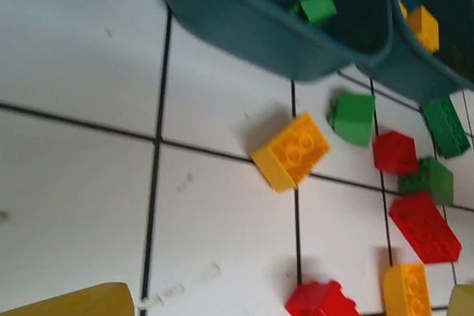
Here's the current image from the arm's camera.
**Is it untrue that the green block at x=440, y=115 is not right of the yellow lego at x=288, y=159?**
Yes.

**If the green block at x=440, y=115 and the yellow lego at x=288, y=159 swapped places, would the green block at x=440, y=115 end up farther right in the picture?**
No.

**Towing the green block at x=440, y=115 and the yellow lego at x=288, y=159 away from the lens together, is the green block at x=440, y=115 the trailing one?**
No.

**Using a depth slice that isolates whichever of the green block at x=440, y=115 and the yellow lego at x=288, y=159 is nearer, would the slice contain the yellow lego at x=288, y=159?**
Yes.

